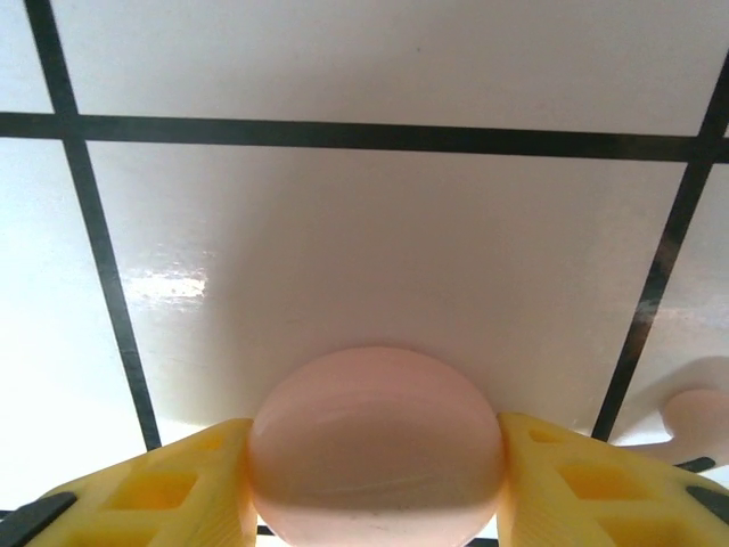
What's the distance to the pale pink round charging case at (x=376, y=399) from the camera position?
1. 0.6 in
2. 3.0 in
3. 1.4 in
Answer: 2
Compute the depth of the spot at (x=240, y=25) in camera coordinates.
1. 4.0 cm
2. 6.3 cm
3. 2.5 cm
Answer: 2
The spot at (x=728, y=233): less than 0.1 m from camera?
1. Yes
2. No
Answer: 1
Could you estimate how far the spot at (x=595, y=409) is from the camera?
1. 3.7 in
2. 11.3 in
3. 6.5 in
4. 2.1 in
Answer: 1
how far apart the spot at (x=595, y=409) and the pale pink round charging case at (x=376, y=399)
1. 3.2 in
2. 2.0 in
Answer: 2
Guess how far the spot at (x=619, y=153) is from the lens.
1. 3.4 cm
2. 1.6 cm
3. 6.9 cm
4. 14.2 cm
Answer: 3
